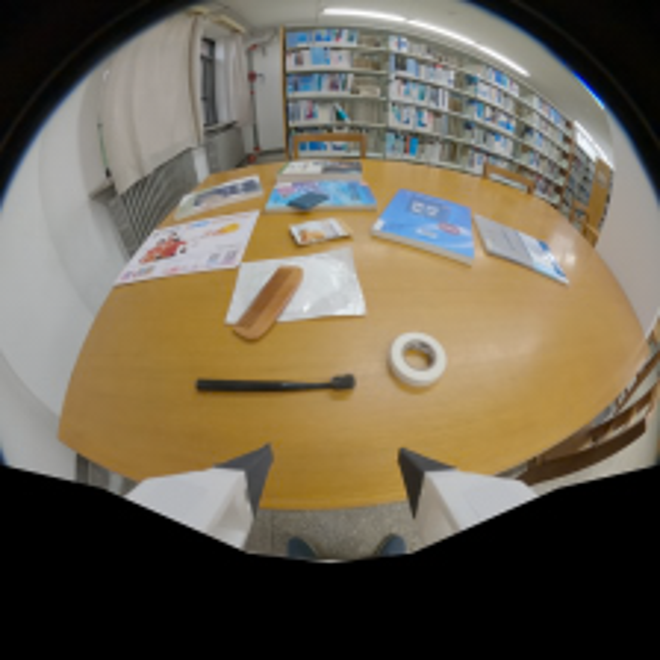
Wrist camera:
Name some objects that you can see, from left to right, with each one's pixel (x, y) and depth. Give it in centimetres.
radiator: [157, 195]; 132.2 cm
brown wooden comb: [269, 302]; 34.0 cm
wooden chair: [299, 139]; 105.5 cm
small white packet: [319, 231]; 45.0 cm
clear plastic bag: [328, 287]; 36.3 cm
blue book: [337, 192]; 57.2 cm
black toothbrush: [346, 381]; 25.8 cm
white tape roll: [399, 366]; 26.8 cm
blue book: [416, 219]; 48.9 cm

